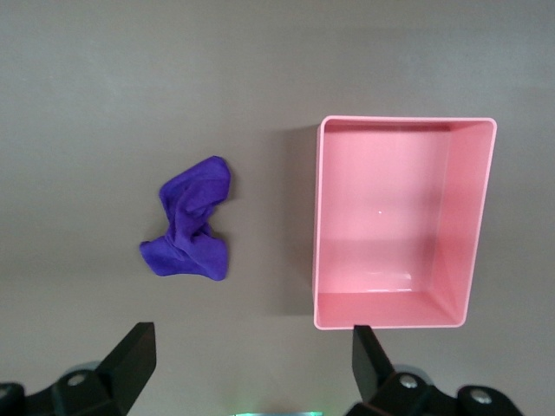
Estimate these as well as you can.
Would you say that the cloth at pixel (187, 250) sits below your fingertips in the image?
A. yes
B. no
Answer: B
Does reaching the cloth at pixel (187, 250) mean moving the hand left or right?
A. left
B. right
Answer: A
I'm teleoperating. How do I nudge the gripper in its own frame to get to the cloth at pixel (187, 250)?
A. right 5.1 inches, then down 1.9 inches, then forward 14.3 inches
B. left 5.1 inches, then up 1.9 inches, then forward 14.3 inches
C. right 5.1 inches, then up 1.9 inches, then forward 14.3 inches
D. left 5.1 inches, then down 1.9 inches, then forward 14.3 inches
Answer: D
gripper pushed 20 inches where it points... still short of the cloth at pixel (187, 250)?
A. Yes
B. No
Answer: B
